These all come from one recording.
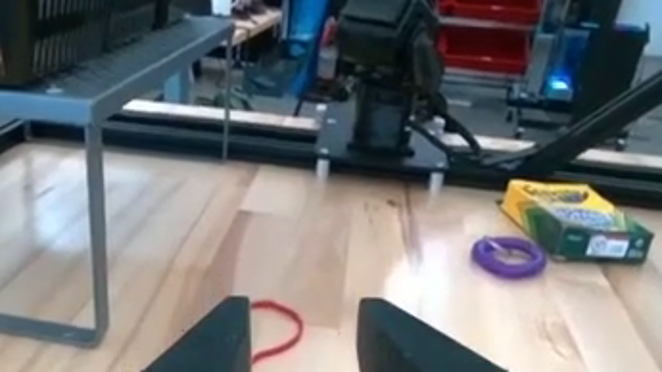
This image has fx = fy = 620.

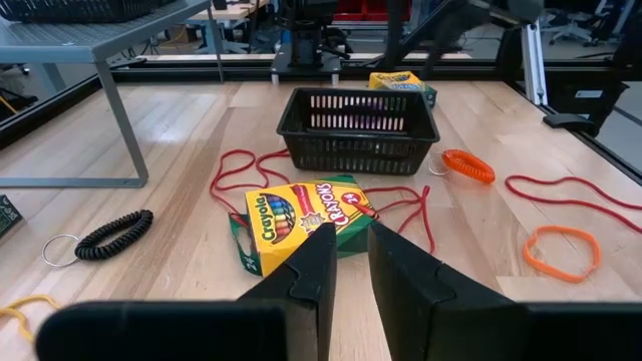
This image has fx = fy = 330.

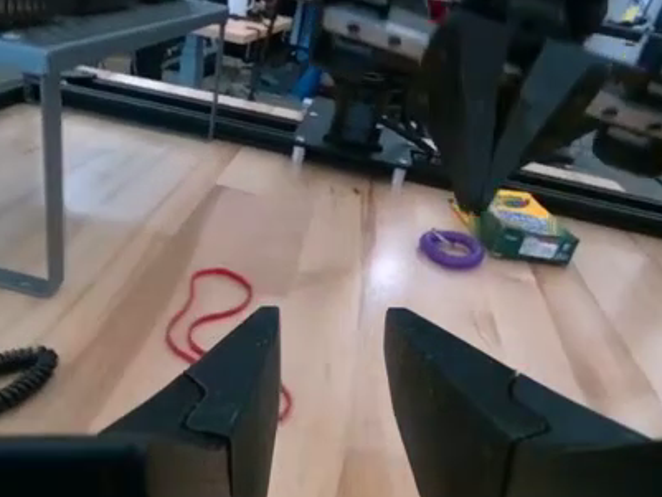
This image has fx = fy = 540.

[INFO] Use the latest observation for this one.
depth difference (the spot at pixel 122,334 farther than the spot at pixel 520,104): 2.3 inches
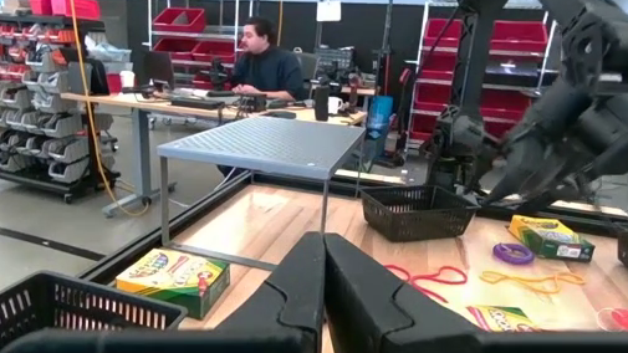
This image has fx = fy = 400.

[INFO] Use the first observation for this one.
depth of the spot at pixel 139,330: 13.3 inches
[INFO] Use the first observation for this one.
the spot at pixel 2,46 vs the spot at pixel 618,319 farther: the spot at pixel 618,319
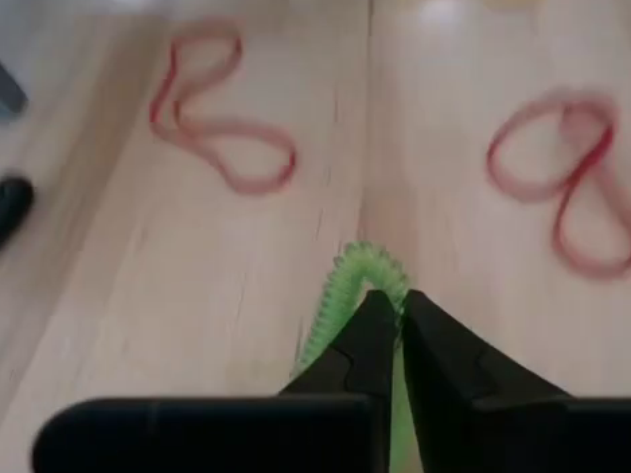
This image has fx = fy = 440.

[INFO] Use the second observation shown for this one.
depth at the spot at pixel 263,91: 21.5 inches
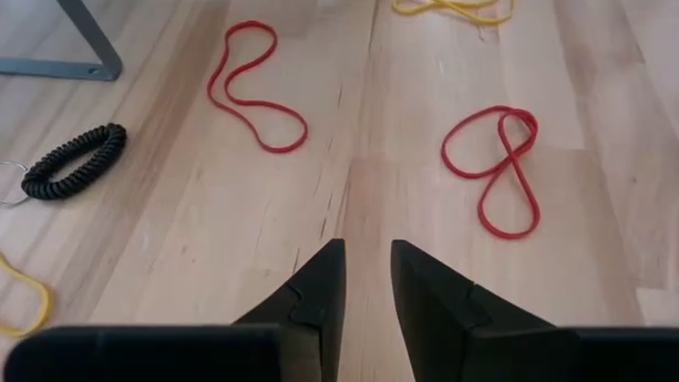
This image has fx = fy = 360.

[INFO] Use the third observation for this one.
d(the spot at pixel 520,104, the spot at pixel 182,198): 11.4 inches
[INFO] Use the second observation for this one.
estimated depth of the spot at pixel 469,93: 21.0 inches
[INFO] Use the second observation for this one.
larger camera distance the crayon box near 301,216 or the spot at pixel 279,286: the crayon box near 301,216
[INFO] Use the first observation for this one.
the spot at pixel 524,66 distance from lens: 159.4 inches
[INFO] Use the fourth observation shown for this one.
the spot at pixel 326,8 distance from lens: 156.0 inches
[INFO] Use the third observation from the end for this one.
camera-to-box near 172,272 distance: 16.1 inches
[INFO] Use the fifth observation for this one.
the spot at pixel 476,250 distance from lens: 5.9 inches
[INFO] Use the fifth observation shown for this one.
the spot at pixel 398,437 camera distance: 4.8 inches
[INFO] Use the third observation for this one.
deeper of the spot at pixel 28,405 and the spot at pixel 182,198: the spot at pixel 182,198
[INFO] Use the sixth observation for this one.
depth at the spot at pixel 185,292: 6.8 inches
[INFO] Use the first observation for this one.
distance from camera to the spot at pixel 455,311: 15.8 inches
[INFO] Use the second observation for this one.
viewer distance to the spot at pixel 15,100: 86.5 inches
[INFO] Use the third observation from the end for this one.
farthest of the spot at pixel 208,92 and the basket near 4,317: the spot at pixel 208,92
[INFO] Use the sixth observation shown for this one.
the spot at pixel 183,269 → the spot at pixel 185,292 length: 0.5 inches
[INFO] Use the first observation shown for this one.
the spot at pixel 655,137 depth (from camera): 140.6 inches
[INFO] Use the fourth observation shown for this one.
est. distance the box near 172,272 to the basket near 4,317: 5.8 inches
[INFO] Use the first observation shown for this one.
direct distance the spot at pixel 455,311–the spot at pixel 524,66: 153.3 inches
